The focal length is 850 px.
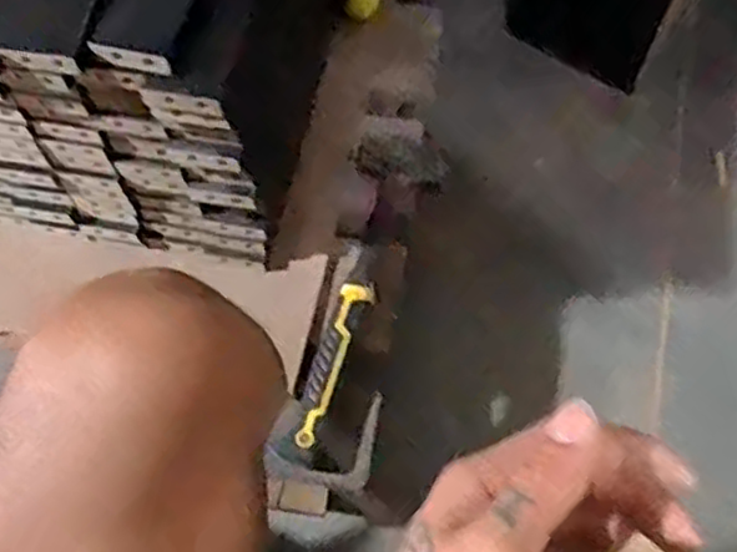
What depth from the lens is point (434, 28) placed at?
858 mm

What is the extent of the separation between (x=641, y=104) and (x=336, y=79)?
31.6cm

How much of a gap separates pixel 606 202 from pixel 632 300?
0.14m

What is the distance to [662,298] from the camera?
80.5 cm

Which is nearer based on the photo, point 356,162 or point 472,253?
point 356,162

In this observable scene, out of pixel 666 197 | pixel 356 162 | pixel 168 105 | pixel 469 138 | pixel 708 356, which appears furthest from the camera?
pixel 469 138

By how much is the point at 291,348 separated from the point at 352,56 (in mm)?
318

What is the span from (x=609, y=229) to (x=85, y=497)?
697 millimetres

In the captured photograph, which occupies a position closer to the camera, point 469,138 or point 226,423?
point 226,423

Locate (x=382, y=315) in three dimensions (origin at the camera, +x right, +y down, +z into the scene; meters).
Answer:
(0.010, 0.033, 0.661)

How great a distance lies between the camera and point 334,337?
2.112 feet

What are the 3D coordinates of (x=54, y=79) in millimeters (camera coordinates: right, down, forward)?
(-196, -121, 533)

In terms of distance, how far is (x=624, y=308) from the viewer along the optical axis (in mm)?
783

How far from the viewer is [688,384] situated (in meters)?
0.79

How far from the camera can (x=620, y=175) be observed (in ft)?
2.90

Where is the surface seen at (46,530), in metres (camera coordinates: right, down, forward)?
(-0.112, 0.088, 0.281)

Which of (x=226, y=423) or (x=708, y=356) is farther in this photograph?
(x=708, y=356)

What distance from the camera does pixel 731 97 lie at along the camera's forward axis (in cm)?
92.3

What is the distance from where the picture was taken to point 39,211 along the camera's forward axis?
680 mm

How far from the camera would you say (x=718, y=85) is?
0.93 meters

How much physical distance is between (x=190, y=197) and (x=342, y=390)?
0.18 meters

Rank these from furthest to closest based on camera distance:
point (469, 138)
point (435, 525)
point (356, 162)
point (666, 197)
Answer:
point (469, 138), point (666, 197), point (356, 162), point (435, 525)
